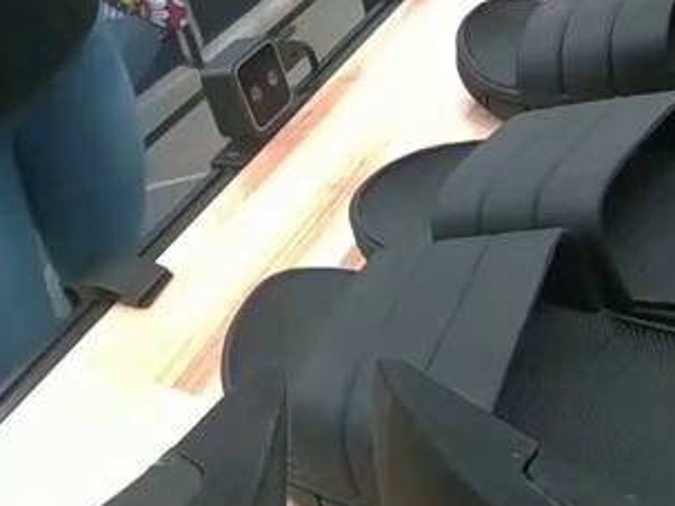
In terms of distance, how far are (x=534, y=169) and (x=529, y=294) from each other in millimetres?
65

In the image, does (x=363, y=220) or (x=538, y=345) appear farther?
(x=363, y=220)

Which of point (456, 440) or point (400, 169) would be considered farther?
point (400, 169)

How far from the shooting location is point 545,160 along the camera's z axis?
25.8 cm

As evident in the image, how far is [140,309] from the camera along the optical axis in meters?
0.337

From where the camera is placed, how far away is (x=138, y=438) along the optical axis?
27.8cm

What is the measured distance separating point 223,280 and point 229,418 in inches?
10.40

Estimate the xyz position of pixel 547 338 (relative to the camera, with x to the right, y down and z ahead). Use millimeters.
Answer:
(67, 28, 239)

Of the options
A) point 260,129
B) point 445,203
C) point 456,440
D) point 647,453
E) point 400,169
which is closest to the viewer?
point 456,440

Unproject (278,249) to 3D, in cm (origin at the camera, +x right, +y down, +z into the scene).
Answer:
(-3.0, -0.2, 35.1)

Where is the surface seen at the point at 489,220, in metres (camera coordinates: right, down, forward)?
(0.051, -0.011, 0.251)

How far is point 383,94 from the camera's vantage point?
447 millimetres

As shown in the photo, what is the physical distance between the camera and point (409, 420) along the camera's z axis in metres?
0.087

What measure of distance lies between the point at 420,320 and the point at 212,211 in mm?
202

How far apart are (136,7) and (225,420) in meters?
2.602

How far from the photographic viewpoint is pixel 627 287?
24.7 cm

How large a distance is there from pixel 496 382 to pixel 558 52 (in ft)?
0.734

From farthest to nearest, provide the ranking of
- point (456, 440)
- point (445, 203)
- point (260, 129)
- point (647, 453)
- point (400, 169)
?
point (260, 129) > point (400, 169) > point (445, 203) > point (647, 453) > point (456, 440)

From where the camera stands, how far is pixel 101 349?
32.2cm

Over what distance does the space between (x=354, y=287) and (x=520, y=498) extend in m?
0.179

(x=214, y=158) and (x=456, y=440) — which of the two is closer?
(x=456, y=440)

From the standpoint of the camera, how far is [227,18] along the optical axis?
9.840 feet

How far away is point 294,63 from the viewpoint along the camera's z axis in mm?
453
